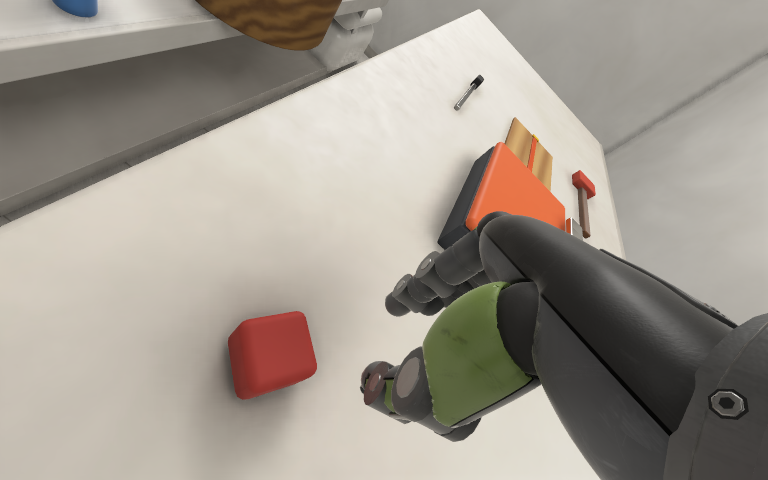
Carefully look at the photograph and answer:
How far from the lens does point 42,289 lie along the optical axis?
0.542 feet

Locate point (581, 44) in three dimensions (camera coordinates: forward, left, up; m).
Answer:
(1.723, -1.037, 1.027)

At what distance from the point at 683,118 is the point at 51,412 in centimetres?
231.0

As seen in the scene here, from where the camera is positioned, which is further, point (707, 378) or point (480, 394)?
point (480, 394)

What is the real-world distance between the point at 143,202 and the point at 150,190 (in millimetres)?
11

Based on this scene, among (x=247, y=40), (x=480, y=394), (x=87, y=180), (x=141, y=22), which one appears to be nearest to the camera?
(x=480, y=394)

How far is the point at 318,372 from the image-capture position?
0.225 metres

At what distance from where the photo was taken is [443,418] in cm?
9.7

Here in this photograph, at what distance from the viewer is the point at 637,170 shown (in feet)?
5.315

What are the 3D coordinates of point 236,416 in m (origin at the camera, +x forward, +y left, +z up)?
(0.186, 0.084, -0.100)

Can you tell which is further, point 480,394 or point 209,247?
point 209,247

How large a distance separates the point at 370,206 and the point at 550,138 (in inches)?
28.18

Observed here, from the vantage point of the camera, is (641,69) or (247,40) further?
(641,69)

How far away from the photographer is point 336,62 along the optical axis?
5.684ft

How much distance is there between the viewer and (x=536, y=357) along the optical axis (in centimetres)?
7.4

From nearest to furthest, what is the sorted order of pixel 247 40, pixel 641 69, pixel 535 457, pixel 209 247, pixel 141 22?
pixel 209 247
pixel 535 457
pixel 141 22
pixel 247 40
pixel 641 69

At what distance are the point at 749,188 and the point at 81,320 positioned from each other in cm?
164.7

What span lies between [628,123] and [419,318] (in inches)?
85.46

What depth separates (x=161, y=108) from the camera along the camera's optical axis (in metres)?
1.067

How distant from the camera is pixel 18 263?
6.49 inches

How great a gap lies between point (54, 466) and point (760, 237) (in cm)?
146.5

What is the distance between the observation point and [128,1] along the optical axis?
0.637 metres

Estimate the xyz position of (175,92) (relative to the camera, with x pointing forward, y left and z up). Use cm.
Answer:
(112.7, 71.6, 50.7)
